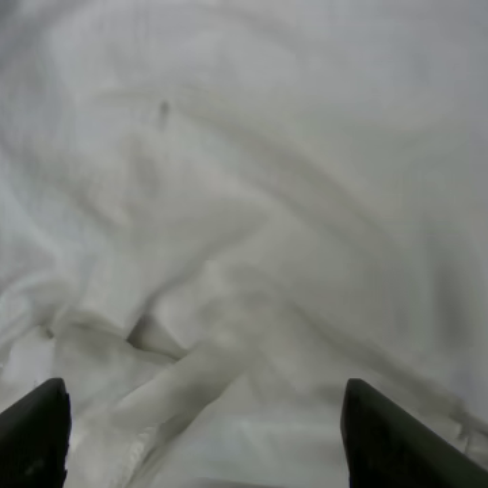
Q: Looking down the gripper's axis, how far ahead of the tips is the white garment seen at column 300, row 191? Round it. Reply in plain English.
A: That'd be 9 centimeters.
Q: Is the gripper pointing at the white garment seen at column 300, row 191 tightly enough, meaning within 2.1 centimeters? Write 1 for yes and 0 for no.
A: 0
